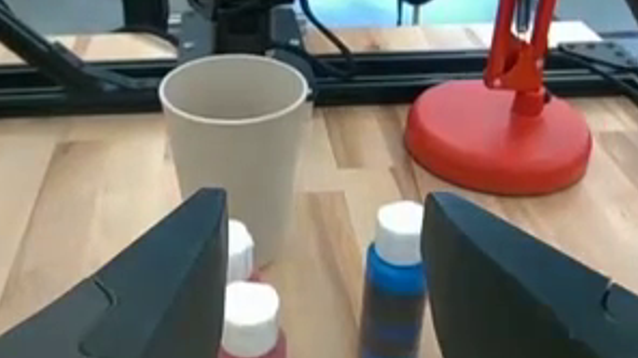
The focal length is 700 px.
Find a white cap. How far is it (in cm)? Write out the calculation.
Location: (248, 300)
Edges: (251, 283), (251, 356)
Apparent span = 356 - 283 = 73 px
True span ≈ 3.0 cm
Distance from the camera = focal length × true span / apparent span = 700 × 3.0 / 73 = 28.8 cm
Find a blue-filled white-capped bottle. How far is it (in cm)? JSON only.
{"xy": [393, 287], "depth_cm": 35.1}
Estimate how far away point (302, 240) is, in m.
0.482
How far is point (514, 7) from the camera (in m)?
0.517
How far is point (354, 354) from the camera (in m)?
0.396
